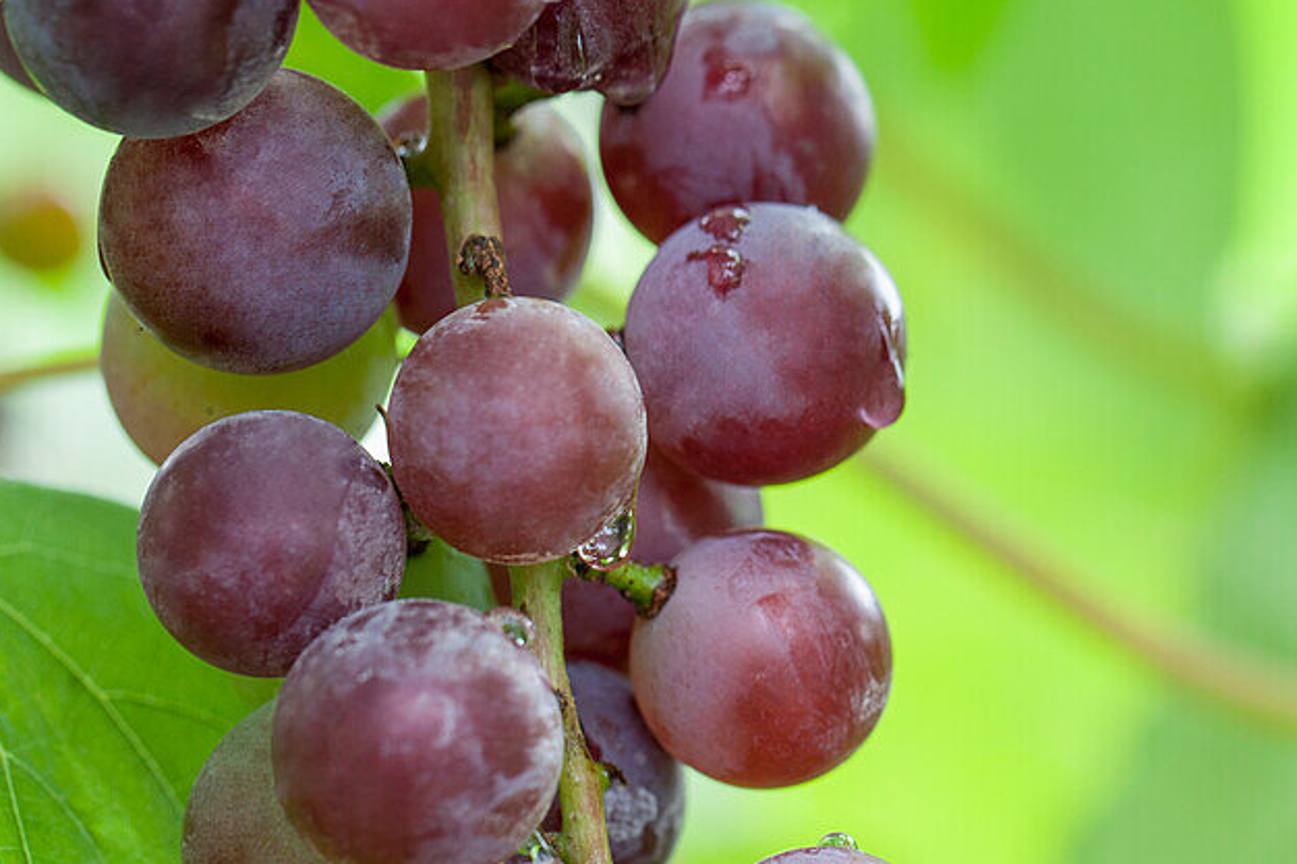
Q1. Any idea how wide the purple grape at 257,231 is (metres)? Format: JSON
A1. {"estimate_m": 0.018}

Q2. Longest side of the green unripe grape at 214,394 — how long (metres)? Format: JSON
A2. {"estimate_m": 0.018}

